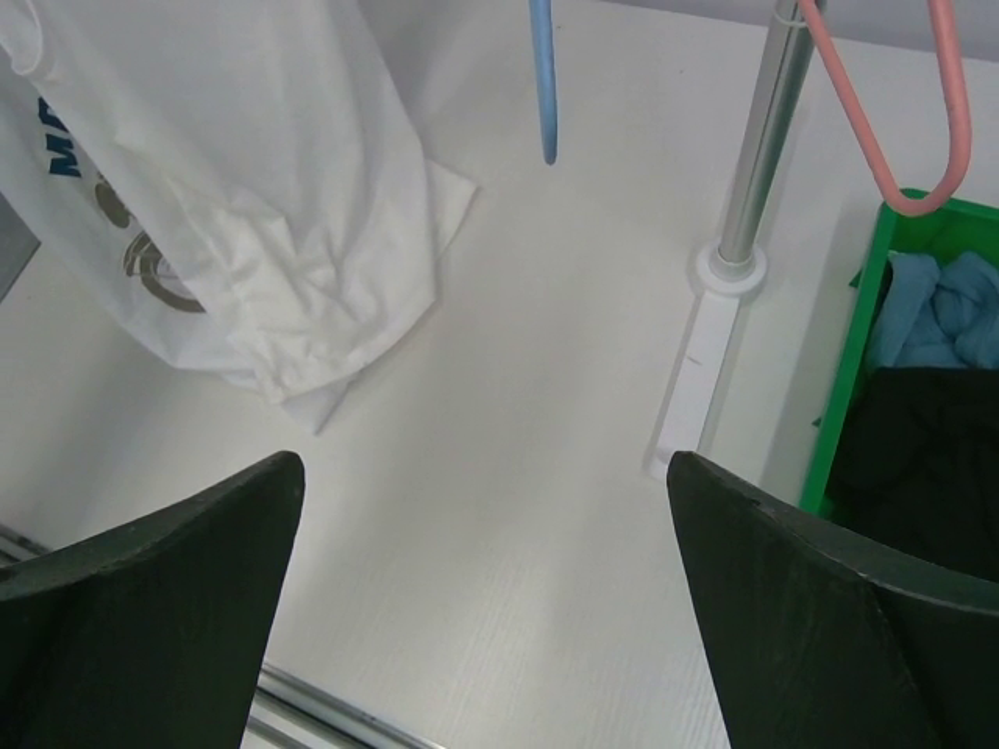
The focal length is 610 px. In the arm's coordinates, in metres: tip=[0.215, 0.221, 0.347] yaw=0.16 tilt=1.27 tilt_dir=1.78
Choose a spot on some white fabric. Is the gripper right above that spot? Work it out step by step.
White fabric: pixel (244, 124)
Going straight down, the gripper lands at: (557, 579)
Offset right in the picture ≈ -0.215 m
Offset up in the picture ≈ 0.311 m
Picture right, in the arm's axes = (cos(yaw), sin(yaw)) = (cos(0.16), sin(0.16)) = (0.987, 0.159)
Picture up, in the arm's axes = (-sin(yaw), cos(yaw)) = (-0.159, 0.987)
Move = offset right × picture right + offset up × picture up = -0.215 × (0.987, 0.159) + 0.311 × (-0.159, 0.987) = (-0.262, 0.273) m
Target = tip + move = (0.215, 0.221) + (-0.262, 0.273) = (-0.047, 0.494) m
Length of the move = √((-0.262)² + 0.273²) = 0.378 m
Lined up (within 0.02 m)? 0.378 ≥ 0.02, so no
